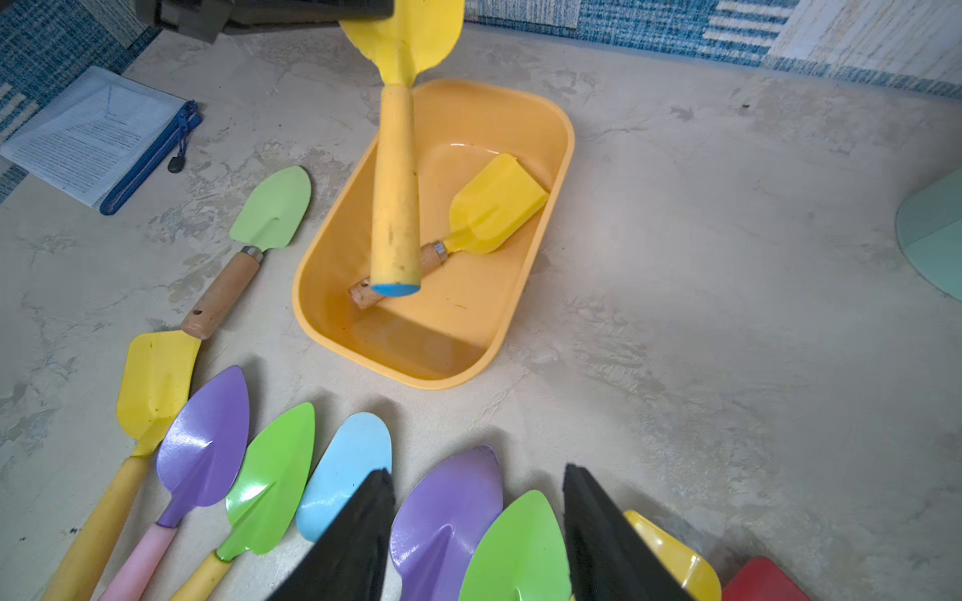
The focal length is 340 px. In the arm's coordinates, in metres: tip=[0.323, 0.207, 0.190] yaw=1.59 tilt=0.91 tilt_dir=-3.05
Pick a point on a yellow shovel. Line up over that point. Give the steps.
Yellow shovel: pixel (406, 42)
Going straight down, the gripper lands at: (496, 477)
Error right in the picture ~ -0.042 m
Error up in the picture ~ 0.211 m
Picture right, in the arm's axes = (cos(yaw), sin(yaw)) = (cos(1.59), sin(1.59)) = (-0.019, 1.000)
Picture up, in the arm's axes = (-sin(yaw), cos(yaw)) = (-1.000, -0.019)
Move = error right * picture right + error up * picture up = -0.042 * (-0.019, 1.000) + 0.211 * (-1.000, -0.019) = (-0.210, -0.046) m
Goal = tip + move = (0.323, 0.207) + (-0.210, -0.046) = (0.113, 0.161) m
Length of the move = sqrt((-0.210)**2 + (-0.046)**2) = 0.215 m
Lined up already (within 0.02 m)? 0.215 >= 0.02, so no
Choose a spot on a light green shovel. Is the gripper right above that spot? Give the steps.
Light green shovel: pixel (272, 214)
Going straight down, the gripper lands at: (496, 477)
Error right in the picture ~ -0.238 m
Error up in the picture ~ 0.236 m
Picture right, in the arm's axes = (cos(yaw), sin(yaw)) = (cos(1.59), sin(1.59)) = (-0.019, 1.000)
Picture up, in the arm's axes = (-sin(yaw), cos(yaw)) = (-1.000, -0.019)
Move = error right * picture right + error up * picture up = -0.238 * (-0.019, 1.000) + 0.236 * (-1.000, -0.019) = (-0.231, -0.242) m
Goal = tip + move = (0.323, 0.207) + (-0.231, -0.242) = (0.092, -0.035) m
Length of the move = sqrt((-0.231)**2 + (-0.242)**2) = 0.335 m
Lined up (within 0.02 m)? 0.335 >= 0.02, so no
